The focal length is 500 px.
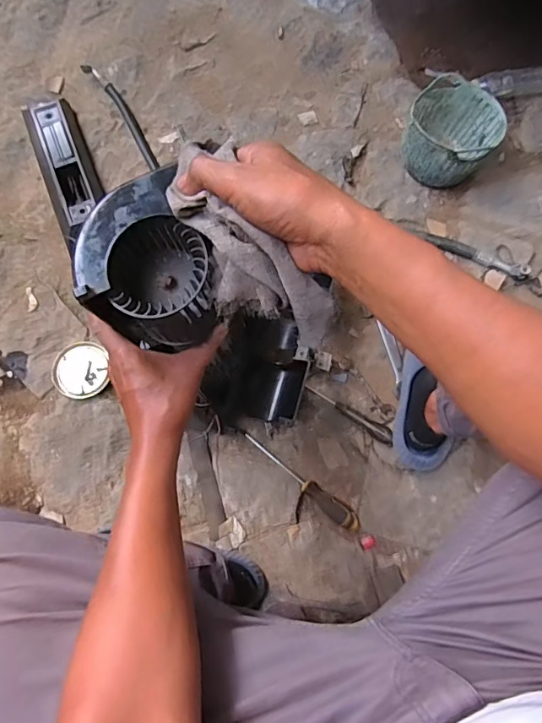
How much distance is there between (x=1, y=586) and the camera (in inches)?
15.10

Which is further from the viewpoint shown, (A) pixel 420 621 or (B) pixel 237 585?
(B) pixel 237 585

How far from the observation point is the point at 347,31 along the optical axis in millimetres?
1183

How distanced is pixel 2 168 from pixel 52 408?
0.539 m

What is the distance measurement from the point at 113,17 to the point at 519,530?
1349 millimetres

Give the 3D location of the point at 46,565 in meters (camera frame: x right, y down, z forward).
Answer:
(-0.185, 0.168, 0.412)

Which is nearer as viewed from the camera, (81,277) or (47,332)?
(81,277)

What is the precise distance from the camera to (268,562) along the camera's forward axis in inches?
32.32

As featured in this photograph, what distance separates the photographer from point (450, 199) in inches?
41.86

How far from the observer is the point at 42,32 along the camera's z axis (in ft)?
3.795

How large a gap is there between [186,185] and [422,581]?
0.415 meters

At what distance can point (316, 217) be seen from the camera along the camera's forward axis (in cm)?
32.4

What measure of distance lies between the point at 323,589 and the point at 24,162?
101.7cm

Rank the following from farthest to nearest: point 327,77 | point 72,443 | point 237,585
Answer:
1. point 327,77
2. point 72,443
3. point 237,585

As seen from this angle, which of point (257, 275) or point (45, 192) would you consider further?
point (45, 192)

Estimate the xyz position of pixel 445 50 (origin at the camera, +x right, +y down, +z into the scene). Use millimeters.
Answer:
(412, -734, 1182)

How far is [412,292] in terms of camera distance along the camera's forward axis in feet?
1.050

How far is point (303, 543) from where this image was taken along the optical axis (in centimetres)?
82.8

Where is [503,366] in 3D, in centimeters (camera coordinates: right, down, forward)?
(14.0, 0.3, 30.2)

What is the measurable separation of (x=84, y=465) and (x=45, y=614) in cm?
49.6

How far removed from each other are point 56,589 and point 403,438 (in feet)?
1.974

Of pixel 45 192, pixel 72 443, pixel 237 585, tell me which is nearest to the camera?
pixel 237 585

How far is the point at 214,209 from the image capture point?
0.352 m
